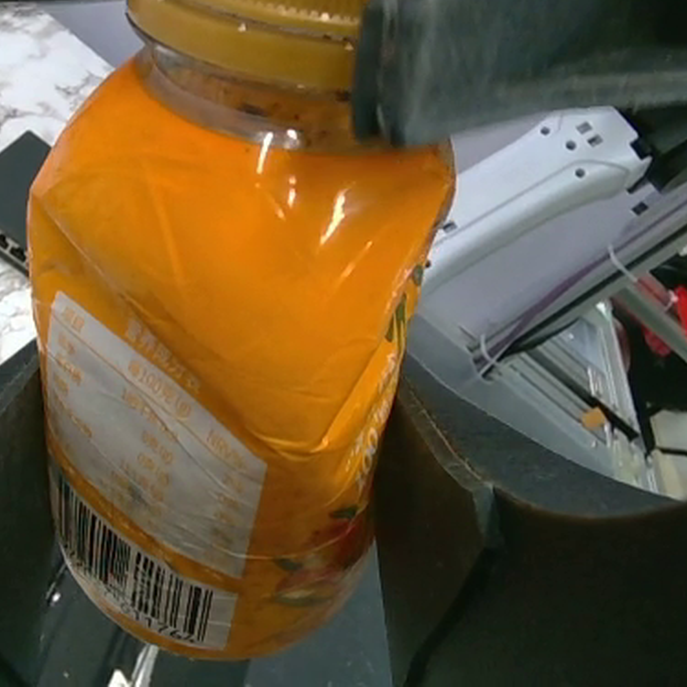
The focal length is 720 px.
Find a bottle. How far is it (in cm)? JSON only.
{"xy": [228, 251], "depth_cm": 7.7}
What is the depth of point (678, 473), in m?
2.32
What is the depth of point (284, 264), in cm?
7.8
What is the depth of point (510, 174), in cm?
44.5
